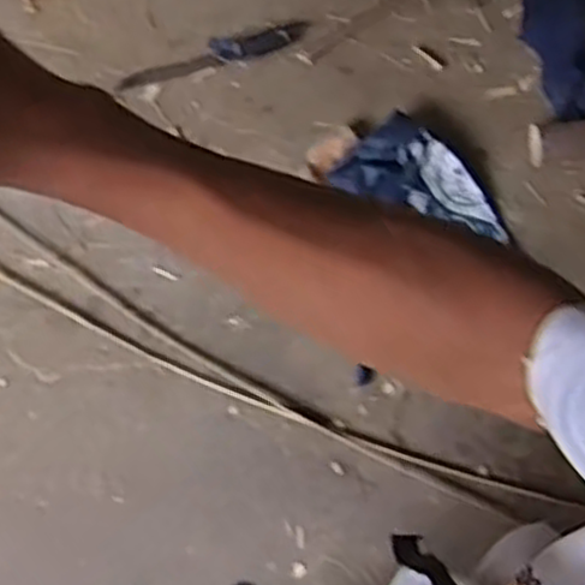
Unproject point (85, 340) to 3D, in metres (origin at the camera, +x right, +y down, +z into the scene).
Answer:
(-0.365, 0.082, 1.592)

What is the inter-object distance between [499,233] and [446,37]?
44.8 cm

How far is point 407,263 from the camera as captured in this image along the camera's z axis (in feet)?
1.13

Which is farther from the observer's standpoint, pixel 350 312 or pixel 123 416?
pixel 123 416

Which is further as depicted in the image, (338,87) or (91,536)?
(338,87)

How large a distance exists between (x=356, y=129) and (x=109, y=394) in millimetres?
667

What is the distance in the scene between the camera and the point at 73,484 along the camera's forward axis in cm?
153.6

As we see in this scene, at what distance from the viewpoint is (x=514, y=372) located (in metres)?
0.37

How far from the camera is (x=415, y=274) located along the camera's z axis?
0.34 m

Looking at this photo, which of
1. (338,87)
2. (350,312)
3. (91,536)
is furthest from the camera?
(338,87)

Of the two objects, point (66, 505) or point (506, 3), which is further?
point (506, 3)

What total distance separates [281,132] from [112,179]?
56.17 inches

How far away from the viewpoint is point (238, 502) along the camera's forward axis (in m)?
1.50

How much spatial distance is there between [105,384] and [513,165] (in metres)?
0.85

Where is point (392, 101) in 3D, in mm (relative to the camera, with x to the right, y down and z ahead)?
(197, -378, 1672)

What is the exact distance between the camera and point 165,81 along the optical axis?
5.805 ft

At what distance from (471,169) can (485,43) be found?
1.038 ft

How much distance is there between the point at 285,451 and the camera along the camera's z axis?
1505 millimetres

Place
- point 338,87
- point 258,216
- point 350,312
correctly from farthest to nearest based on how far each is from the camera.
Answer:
point 338,87 > point 350,312 > point 258,216

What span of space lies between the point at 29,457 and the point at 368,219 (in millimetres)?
1337

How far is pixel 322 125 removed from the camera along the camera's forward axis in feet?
5.48

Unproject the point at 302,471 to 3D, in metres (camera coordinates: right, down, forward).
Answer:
(0.019, 0.297, 1.492)

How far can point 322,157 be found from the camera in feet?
5.36
